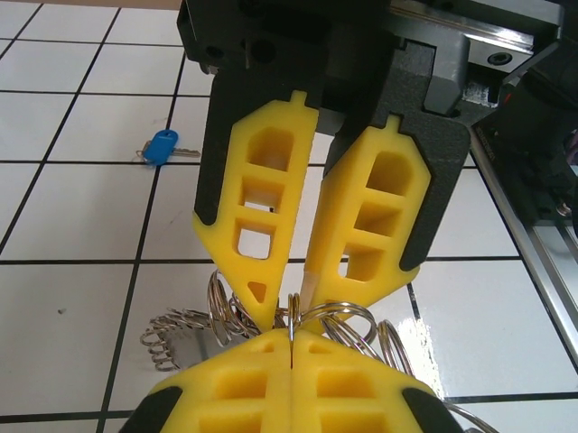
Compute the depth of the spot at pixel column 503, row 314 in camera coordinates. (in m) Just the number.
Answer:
0.256
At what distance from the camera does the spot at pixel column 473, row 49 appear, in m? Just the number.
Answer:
0.096
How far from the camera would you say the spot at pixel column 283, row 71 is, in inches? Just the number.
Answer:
3.4
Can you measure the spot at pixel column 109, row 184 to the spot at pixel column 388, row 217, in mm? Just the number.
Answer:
274
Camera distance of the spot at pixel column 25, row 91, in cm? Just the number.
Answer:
36.7
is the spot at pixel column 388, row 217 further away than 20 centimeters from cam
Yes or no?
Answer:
no
